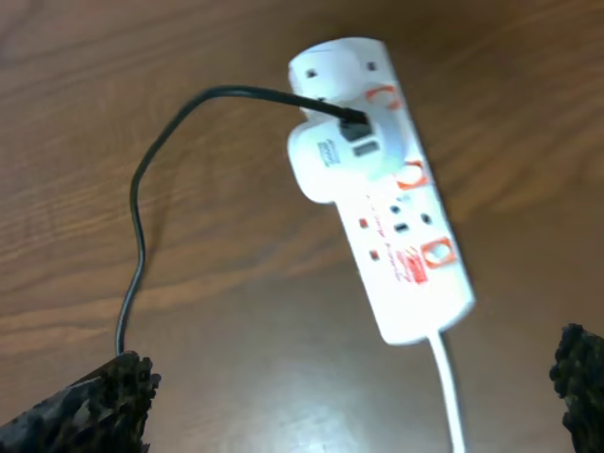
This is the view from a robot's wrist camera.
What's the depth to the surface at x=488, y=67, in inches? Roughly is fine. 11 inches.
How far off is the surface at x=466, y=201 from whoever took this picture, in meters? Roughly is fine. 0.28 meters.
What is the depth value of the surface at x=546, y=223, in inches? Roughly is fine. 10 inches.
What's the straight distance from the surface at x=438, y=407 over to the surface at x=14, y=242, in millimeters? 353 millimeters.
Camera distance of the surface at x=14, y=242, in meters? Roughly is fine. 0.35 meters.
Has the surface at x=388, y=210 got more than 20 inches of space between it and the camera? No.
